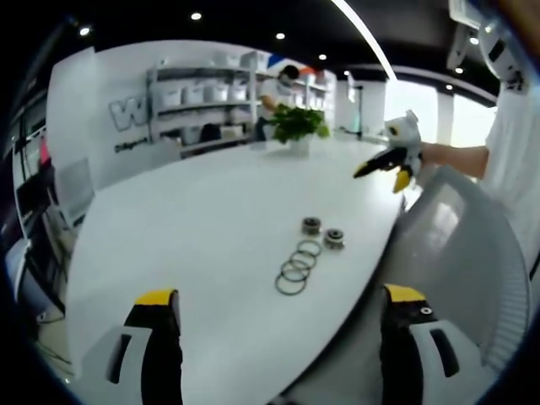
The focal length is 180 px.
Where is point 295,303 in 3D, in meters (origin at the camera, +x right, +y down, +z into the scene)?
(0.026, 0.127, 0.214)

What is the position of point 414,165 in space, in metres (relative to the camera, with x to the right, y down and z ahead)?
(0.285, -0.086, 0.282)

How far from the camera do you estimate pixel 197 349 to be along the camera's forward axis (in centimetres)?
14.6

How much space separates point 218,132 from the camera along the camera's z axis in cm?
222.0

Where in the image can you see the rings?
[295,266]

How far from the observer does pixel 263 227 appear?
14.74 inches

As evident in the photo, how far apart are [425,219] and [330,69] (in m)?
5.16

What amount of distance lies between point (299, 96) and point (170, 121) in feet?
8.71

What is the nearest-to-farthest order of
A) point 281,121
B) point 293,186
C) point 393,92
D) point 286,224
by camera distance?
point 286,224, point 293,186, point 281,121, point 393,92

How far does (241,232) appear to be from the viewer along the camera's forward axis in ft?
1.18

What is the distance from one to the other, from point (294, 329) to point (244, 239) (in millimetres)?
198

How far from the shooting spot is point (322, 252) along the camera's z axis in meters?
0.30

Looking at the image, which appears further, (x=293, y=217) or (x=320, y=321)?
(x=293, y=217)

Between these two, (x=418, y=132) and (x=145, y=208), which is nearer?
(x=418, y=132)

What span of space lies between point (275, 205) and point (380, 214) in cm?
27.7

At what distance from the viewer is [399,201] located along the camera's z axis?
0.48 meters

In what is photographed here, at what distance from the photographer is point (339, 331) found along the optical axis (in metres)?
0.17

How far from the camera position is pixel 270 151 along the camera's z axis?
110.1 centimetres
